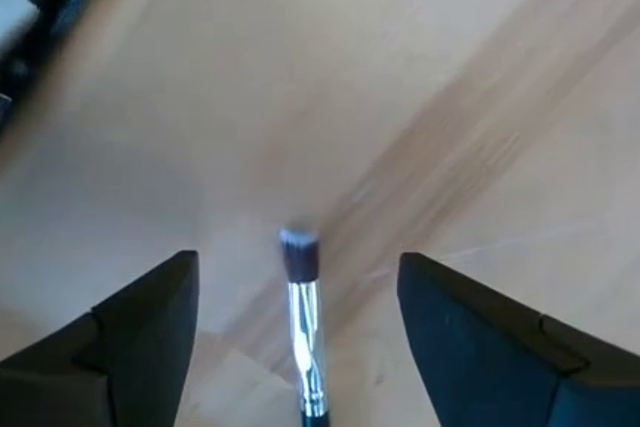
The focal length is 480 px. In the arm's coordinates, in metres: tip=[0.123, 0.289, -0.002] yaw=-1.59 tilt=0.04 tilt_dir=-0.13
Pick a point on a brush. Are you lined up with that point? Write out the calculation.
Brush: pixel (302, 320)
Going straight down, the gripper lands at: (302, 256)
Offset right in the picture ≈ 0.001 m
Offset up in the picture ≈ -0.019 m
Picture right, in the arm's axes = (cos(yaw), sin(yaw)) = (cos(-1.59), sin(-1.59)) = (-0.019, -1.000)
Picture up, in the arm's axes = (-sin(yaw), cos(yaw)) = (1.000, -0.019)
Move = offset right × picture right + offset up × picture up = 0.001 × (-0.019, -1.000) + (-0.019) × (1.000, -0.019) = (-0.019, -0.001) m
New position = tip + move = (0.123, 0.289) + (-0.019, -0.001) = (0.104, 0.288) m
Distance to move = √((-0.019)² + (-0.001)²) = 0.019 m
Lined up (within 0.02 m)? 0.019 < 0.02, so yes
